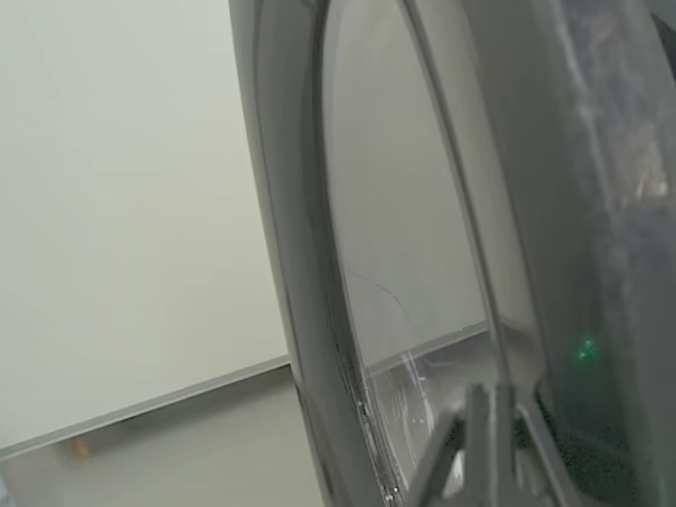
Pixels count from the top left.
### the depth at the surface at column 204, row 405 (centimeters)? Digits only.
149.3

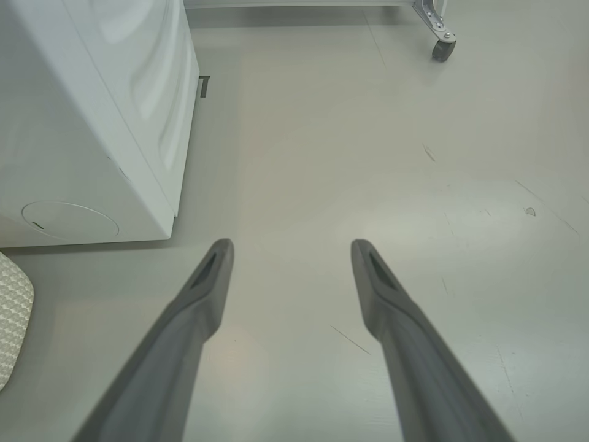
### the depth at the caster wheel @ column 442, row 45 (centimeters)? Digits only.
77.5

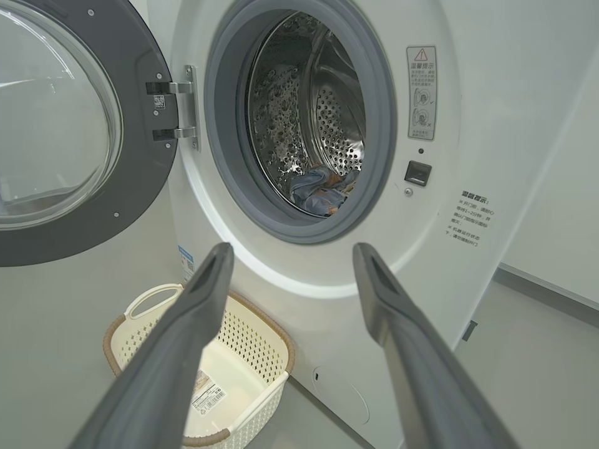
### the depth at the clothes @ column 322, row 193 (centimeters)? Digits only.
58.5

